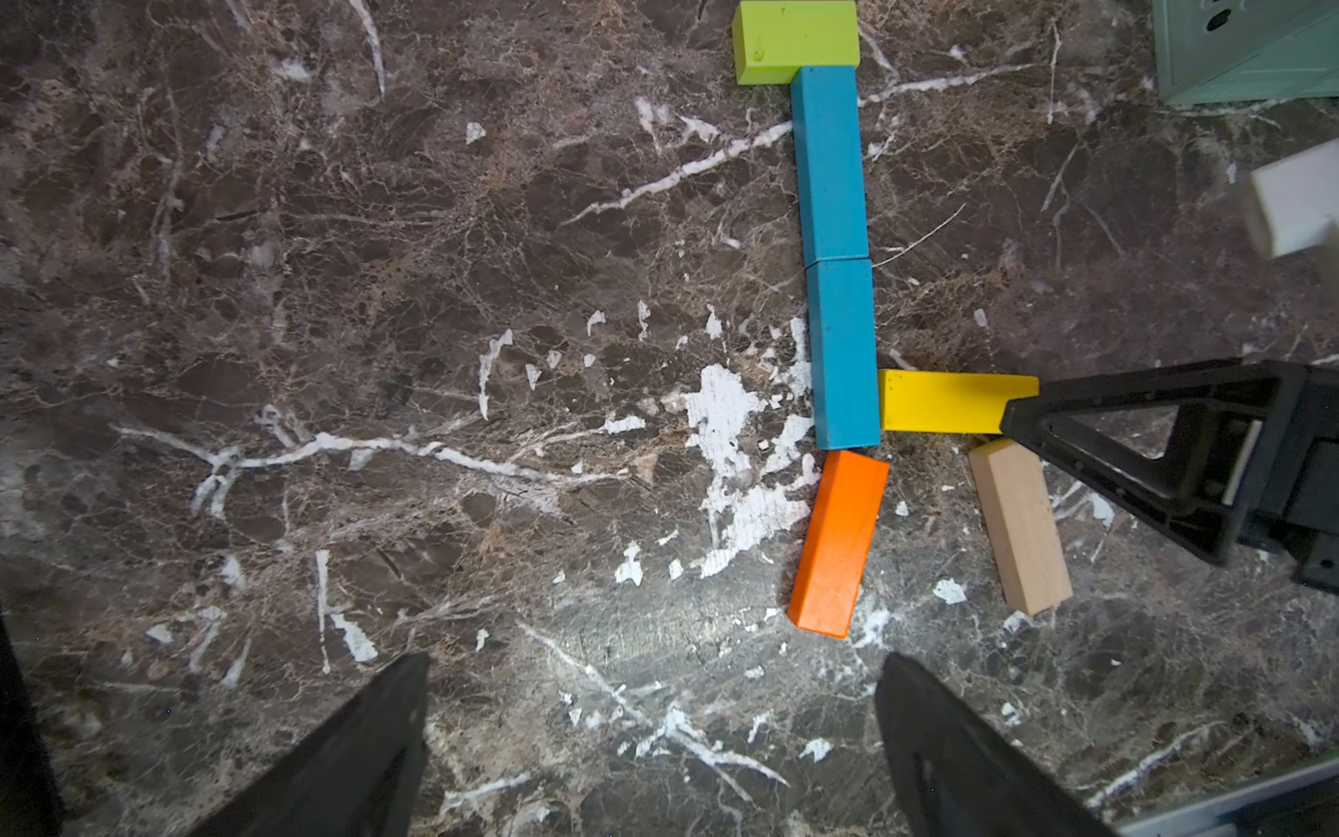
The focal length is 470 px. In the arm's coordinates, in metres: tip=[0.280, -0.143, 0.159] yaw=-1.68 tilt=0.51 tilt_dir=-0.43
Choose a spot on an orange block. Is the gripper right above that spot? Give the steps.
Orange block: pixel (853, 483)
Where the gripper would land: (605, 527)
Offset right in the picture ≈ 0.129 m
Offset up in the picture ≈ 0.019 m
Picture right, in the arm's axes = (cos(yaw), sin(yaw)) = (cos(-1.68), sin(-1.68)) = (-0.109, -0.994)
Picture up, in the arm's axes = (-sin(yaw), cos(yaw)) = (0.994, -0.109)
Move = offset right × picture right + offset up × picture up = 0.129 × (-0.109, -0.994) + 0.019 × (0.994, -0.109) = (0.005, -0.130) m
Target = tip + move = (0.280, -0.143) + (0.005, -0.130) = (0.285, -0.273) m
Distance to move = √(0.005² + (-0.130)²) = 0.130 m
Lined up (within 0.02 m)? 0.130 ≥ 0.02, so no
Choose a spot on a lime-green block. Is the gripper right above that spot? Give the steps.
Lime-green block: pixel (788, 33)
Where the gripper would land: (605, 527)
Offset right in the picture ≈ 0.090 m
Offset up in the picture ≈ 0.229 m
Picture right, in the arm's axes = (cos(yaw), sin(yaw)) = (cos(-1.68), sin(-1.68)) = (-0.109, -0.994)
Picture up, in the arm's axes = (-sin(yaw), cos(yaw)) = (0.994, -0.109)
Move = offset right × picture right + offset up × picture up = 0.090 × (-0.109, -0.994) + 0.229 × (0.994, -0.109) = (0.218, -0.114) m
Target = tip + move = (0.280, -0.143) + (0.218, -0.114) = (0.498, -0.257) m
Distance to move = √(0.218² + (-0.114)²) = 0.246 m
Lined up (within 0.02 m)? 0.246 ≥ 0.02, so no
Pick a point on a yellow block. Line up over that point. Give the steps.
Yellow block: pixel (927, 402)
Where the gripper would land: (605, 527)
Offset right in the picture ≈ 0.168 m
Offset up in the picture ≈ 0.059 m
Picture right, in the arm's axes = (cos(yaw), sin(yaw)) = (cos(-1.68), sin(-1.68)) = (-0.109, -0.994)
Picture up, in the arm's axes = (-sin(yaw), cos(yaw)) = (0.994, -0.109)
Move = offset right × picture right + offset up × picture up = 0.168 × (-0.109, -0.994) + 0.059 × (0.994, -0.109) = (0.040, -0.173) m
Target = tip + move = (0.280, -0.143) + (0.040, -0.173) = (0.320, -0.316) m
Distance to move = √(0.040² + (-0.173)²) = 0.178 m
Lined up before the move (within 0.02 m)? 0.178 ≥ 0.02, so no
